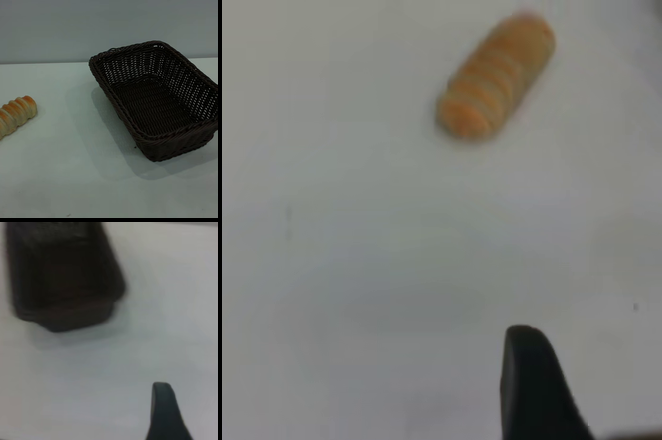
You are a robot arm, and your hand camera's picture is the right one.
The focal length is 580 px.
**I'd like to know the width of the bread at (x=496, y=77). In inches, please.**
It's about 2.5in across.

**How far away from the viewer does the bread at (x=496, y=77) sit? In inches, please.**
It's 20.6in away.

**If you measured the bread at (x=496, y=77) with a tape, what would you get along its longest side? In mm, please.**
Roughly 146mm at its longest.

